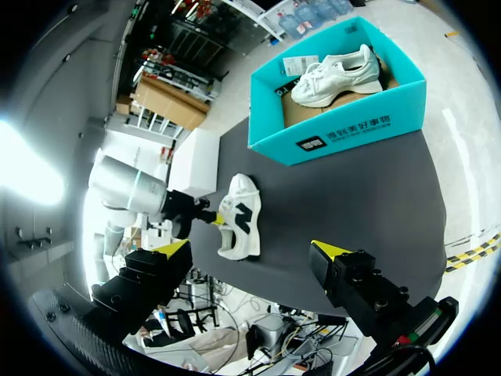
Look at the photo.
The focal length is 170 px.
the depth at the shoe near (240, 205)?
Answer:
50.5 centimeters
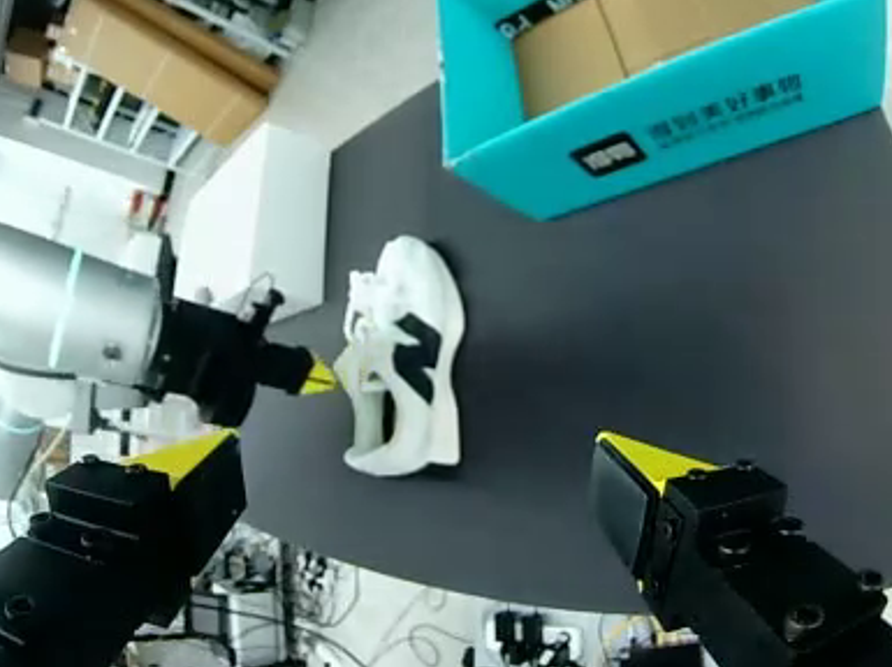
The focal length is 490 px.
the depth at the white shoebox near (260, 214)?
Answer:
74.2 centimeters
